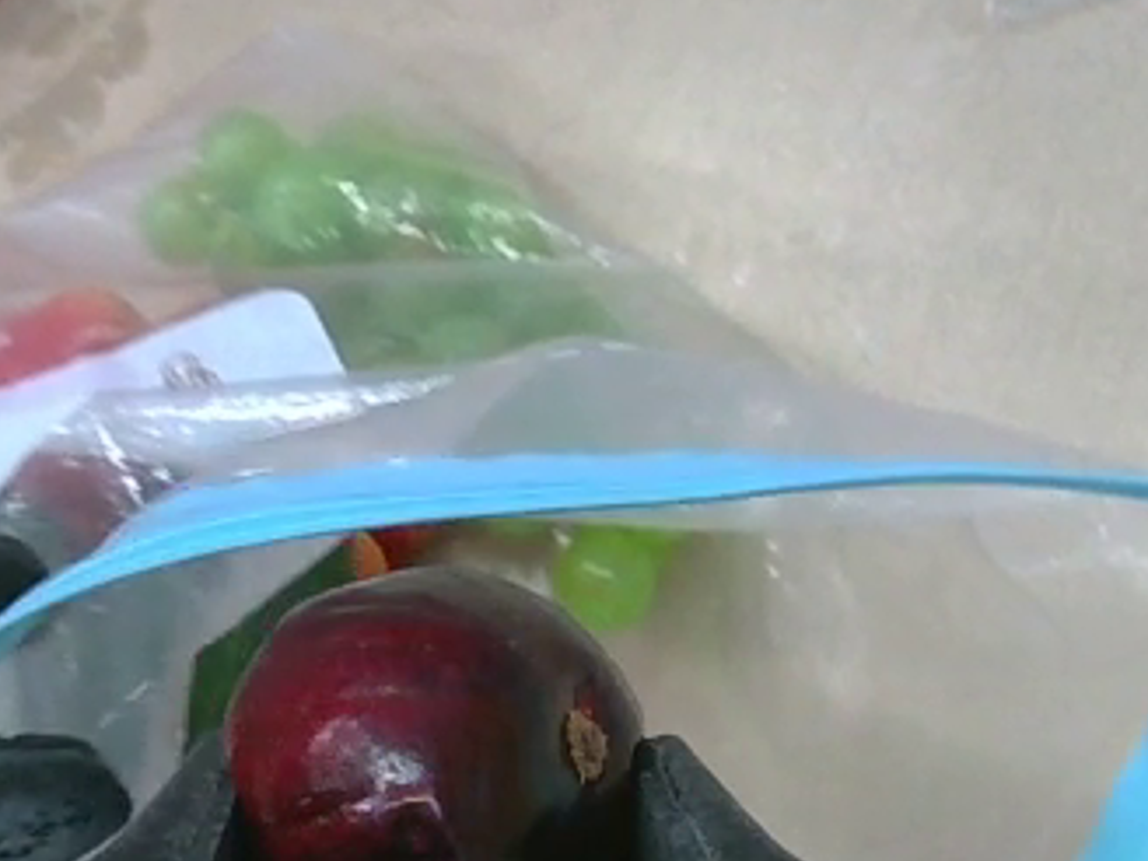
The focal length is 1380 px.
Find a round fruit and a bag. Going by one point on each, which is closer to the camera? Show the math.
Round fruit: pixel (428, 733), depth ≈ 11.8 cm
Bag: pixel (995, 673), depth ≈ 24.7 cm
Compare the depths: 11.8 < 24.7
Closer: round fruit
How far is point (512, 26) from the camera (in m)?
0.318
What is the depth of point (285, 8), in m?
0.352
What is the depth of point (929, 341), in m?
0.261
